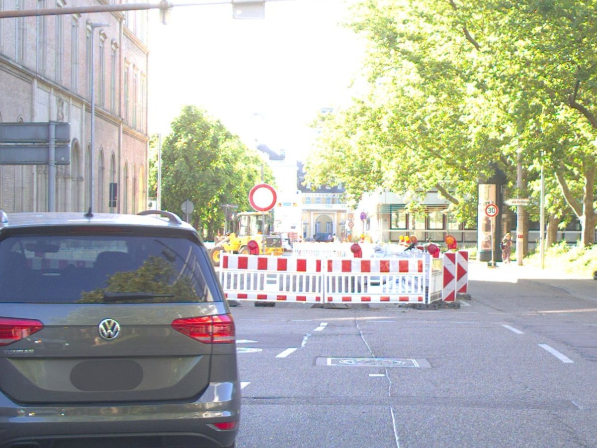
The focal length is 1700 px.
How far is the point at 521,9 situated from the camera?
55074mm

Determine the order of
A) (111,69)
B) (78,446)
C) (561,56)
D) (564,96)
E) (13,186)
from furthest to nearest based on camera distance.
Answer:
(111,69) → (564,96) → (561,56) → (13,186) → (78,446)

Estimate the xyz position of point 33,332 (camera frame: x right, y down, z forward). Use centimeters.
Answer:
(-142, 58, 920)

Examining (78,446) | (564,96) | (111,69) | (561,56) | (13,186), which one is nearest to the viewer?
(78,446)

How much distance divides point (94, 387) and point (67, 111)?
1730 inches

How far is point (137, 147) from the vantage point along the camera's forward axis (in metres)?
69.2

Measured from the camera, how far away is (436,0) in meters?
54.3

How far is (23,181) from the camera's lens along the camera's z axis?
46.0 meters

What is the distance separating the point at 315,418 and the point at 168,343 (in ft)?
14.2

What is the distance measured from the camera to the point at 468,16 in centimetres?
5622

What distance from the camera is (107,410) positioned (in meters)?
9.27

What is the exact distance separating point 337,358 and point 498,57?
37758 millimetres

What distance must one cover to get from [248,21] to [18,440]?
21809mm

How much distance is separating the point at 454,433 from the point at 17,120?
34.1m

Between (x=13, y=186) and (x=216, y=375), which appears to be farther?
(x=13, y=186)

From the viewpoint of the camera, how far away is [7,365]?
360 inches

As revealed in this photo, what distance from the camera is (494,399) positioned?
49.3ft

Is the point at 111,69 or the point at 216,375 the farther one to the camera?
the point at 111,69

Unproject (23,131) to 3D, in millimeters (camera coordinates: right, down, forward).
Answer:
(-6962, -2336, 43376)

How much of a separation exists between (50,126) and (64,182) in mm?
9186

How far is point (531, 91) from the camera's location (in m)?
60.4

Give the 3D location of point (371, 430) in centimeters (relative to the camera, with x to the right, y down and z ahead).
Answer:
(55, 154, 1277)

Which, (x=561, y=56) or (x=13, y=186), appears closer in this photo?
(x=13, y=186)
